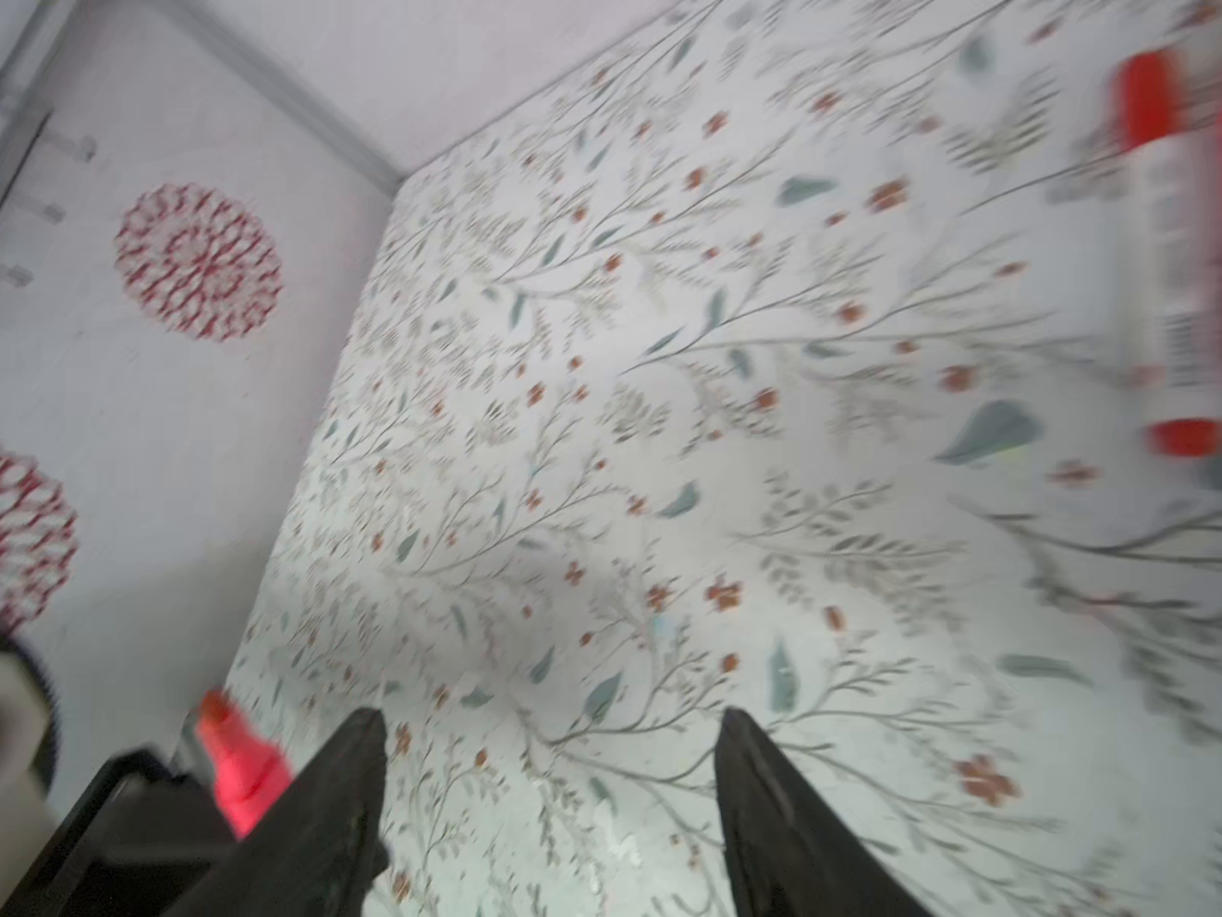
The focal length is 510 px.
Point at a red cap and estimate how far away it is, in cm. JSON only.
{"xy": [1148, 81], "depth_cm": 19.0}
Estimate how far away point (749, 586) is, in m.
0.24
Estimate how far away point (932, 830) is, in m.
0.17
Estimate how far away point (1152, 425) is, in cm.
16.7
